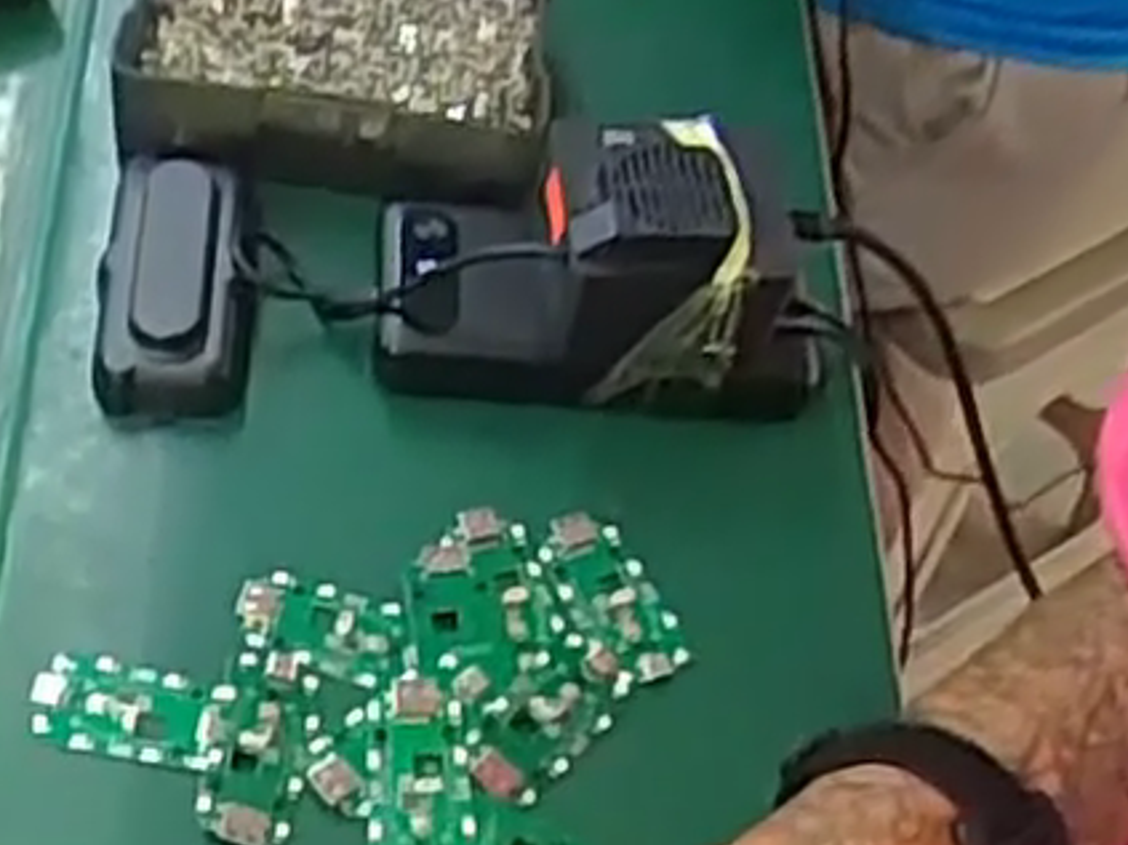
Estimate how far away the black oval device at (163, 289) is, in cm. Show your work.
Opposite edges: (181, 156), (163, 423)
True size ≈ 9.4 cm
Apparent size = √((181 - 163)² + (423 - 156)²) = 268 px
Focal length ≈ 1710 px
Depth = focal length · true size / apparent size = 1710 · 9.4 / 268 = 60.0 cm
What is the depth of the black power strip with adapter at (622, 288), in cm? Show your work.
Opposite edges: (380, 245), (797, 274)
True size ≈ 14.4 cm
Apparent size = √((797 - 380)² + (274 - 245)²) = 418 px
Depth = focal length · true size / apparent size = 1710 · 14.4 / 418 = 58.9 cm
